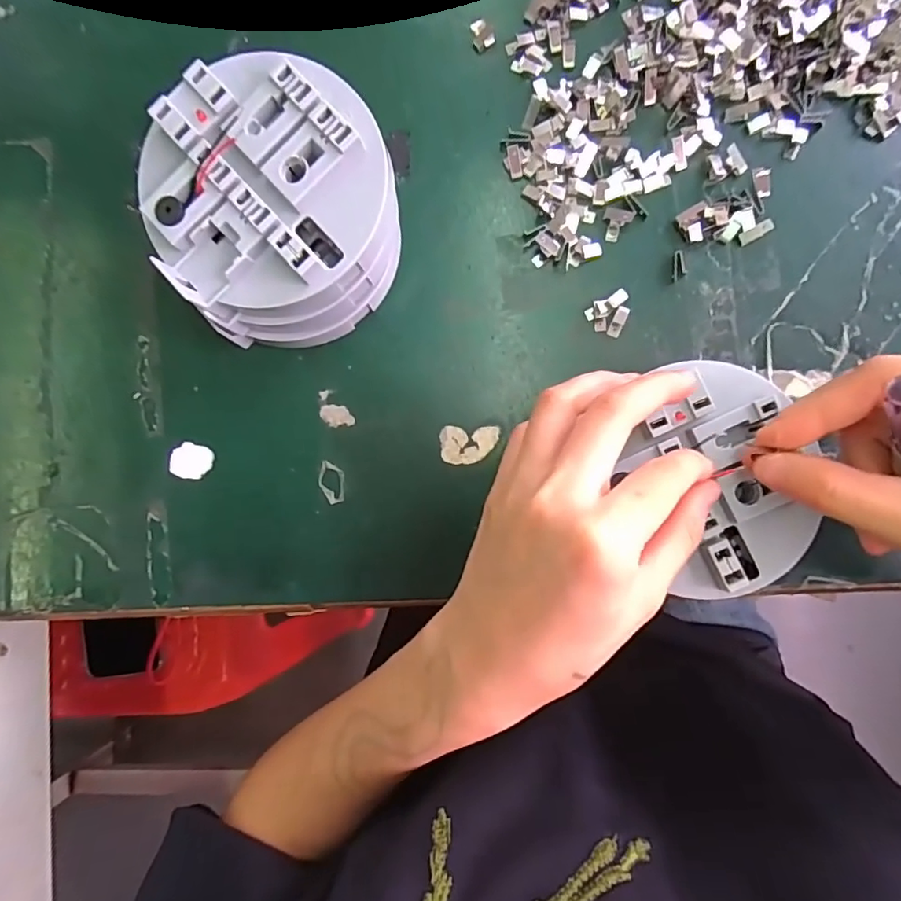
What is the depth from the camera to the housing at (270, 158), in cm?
21.8
